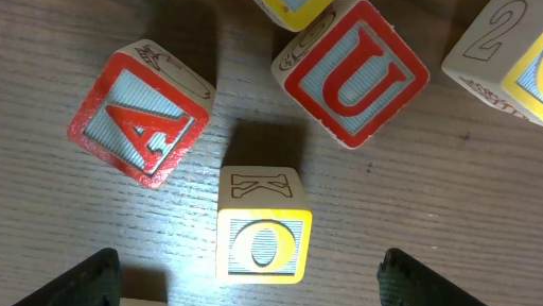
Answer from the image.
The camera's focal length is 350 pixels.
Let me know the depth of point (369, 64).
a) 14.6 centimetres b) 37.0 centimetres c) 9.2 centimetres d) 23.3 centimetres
c
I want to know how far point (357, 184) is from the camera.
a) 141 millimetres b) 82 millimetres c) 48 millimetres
a
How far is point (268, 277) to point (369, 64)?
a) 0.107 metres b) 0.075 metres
b
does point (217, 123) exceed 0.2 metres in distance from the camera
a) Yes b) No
b
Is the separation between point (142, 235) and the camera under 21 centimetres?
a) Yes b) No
a
